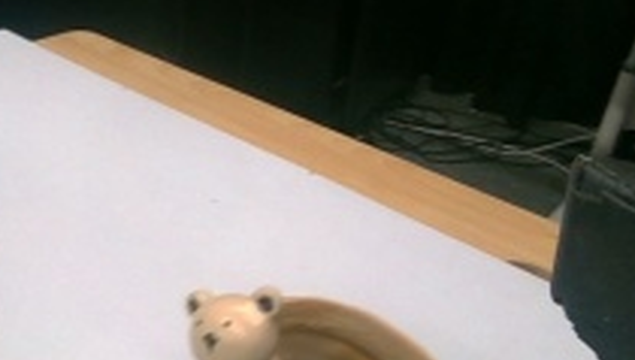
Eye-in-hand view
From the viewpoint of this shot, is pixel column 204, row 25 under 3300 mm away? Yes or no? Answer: yes
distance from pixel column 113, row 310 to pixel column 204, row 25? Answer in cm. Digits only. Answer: 136.9
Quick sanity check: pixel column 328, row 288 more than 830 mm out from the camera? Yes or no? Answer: no
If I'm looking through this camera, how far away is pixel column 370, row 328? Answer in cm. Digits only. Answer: 24.2
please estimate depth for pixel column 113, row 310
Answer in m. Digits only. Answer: 0.334
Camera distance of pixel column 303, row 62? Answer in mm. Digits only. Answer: 1661
